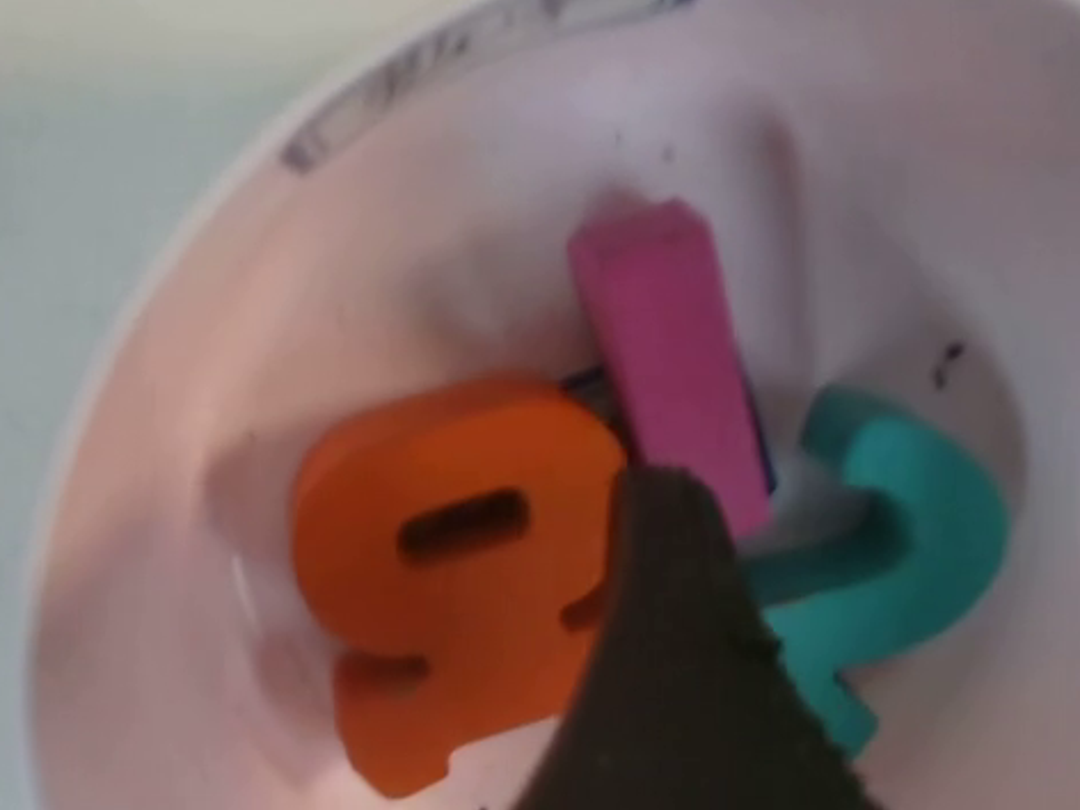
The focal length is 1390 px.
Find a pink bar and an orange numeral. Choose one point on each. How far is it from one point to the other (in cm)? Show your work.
Pink bar: pixel (673, 369), depth ~ 14.7 cm
Orange numeral: pixel (445, 575), depth ~ 15.0 cm
Gap across the image ~ 3.3 cm
Depth gap = 15.0 - 14.7 = 0.3 cm
Straight-line distance = sqrt(gap across the image**2 + depth gap**2) = sqrt(3.3**2 + 0.3**2) = 3.3 cm
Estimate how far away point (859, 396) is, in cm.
15.9
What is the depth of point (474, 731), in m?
0.15
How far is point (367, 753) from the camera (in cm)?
15.4
